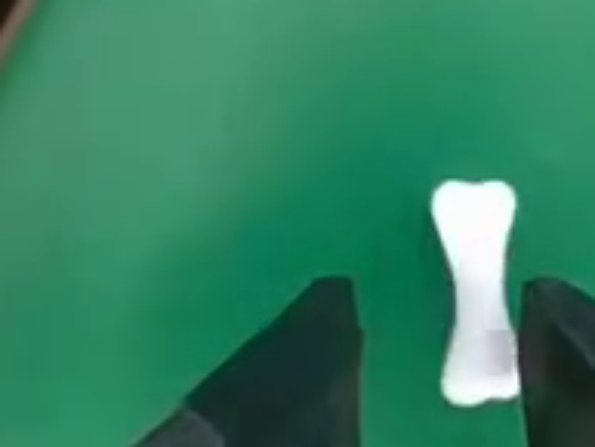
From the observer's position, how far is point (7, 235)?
0.393ft

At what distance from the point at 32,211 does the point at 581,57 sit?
6.6 centimetres

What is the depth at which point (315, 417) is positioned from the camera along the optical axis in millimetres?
75

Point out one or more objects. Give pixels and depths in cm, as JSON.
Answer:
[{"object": "white bone", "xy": [476, 297], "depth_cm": 11.5}]

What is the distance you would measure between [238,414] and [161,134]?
4.9 centimetres

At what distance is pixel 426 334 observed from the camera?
117mm

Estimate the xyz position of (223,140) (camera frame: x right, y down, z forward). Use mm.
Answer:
(-8, -10, 116)

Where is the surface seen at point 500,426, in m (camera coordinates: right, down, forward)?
(0.024, 0.024, 0.117)

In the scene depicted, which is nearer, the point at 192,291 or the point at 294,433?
the point at 294,433

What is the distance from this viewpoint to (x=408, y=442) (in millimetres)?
118

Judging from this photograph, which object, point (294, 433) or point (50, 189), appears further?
point (50, 189)

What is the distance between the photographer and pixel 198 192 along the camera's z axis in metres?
0.116

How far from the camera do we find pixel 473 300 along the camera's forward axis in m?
0.115

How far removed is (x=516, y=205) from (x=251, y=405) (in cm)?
5.0

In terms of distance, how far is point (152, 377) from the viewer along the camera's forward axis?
11.8 centimetres

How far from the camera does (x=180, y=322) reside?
0.388ft

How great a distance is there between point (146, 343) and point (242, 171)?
0.023 m
